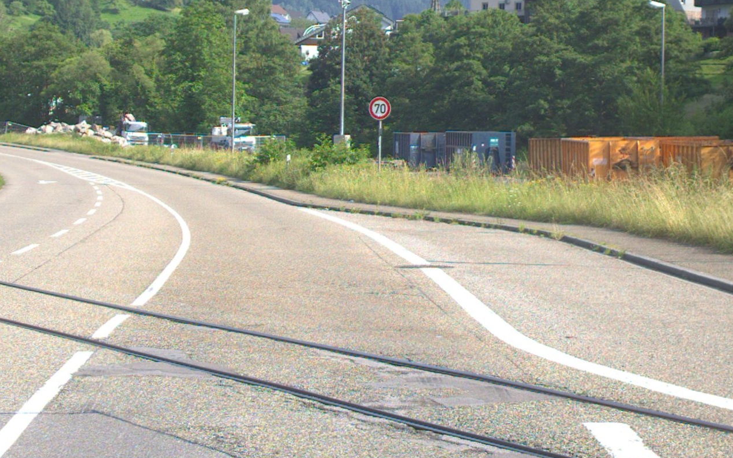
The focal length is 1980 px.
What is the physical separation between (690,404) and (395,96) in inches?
1591

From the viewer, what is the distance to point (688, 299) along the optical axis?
20.0 m

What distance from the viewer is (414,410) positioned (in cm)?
1132

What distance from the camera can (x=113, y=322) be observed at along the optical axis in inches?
653

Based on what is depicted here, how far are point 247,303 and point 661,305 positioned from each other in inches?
158

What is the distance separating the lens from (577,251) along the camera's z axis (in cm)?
2933

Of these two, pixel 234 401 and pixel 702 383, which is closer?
pixel 234 401

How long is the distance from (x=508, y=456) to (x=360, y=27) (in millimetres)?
62430

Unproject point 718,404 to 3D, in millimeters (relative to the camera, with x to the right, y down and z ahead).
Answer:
(2082, 1031, 11735)

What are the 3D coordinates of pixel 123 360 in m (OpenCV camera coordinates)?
(-1.69, 0.91, 13.75)

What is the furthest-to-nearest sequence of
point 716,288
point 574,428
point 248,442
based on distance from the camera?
point 716,288 → point 574,428 → point 248,442

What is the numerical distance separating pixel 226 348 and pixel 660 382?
338 cm

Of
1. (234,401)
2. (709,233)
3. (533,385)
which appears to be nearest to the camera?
(234,401)

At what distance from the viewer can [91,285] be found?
70.3ft

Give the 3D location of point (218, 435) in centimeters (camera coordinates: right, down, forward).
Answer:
(-76, 105, 1018)

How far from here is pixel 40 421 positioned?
1072 cm

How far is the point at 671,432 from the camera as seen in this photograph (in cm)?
1056

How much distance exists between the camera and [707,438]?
33.9ft

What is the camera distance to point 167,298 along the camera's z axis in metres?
19.8

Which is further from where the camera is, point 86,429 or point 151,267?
point 151,267

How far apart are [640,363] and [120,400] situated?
4.15 meters

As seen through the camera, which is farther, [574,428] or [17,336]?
[17,336]

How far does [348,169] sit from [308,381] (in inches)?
1944
